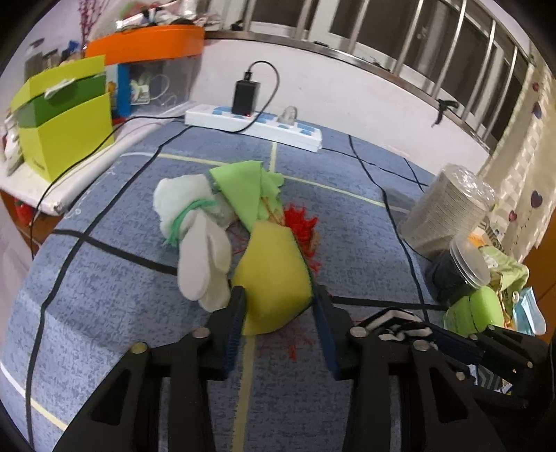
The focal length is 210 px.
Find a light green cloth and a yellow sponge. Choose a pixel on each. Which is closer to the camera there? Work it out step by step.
Light green cloth: pixel (252, 188), depth ≈ 20.5 cm
Yellow sponge: pixel (273, 273), depth ≈ 10.2 cm
Compare the depths: 10.2 < 20.5
Closer: yellow sponge
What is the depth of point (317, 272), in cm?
18.0
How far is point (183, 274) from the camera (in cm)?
12.6
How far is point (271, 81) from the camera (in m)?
0.459
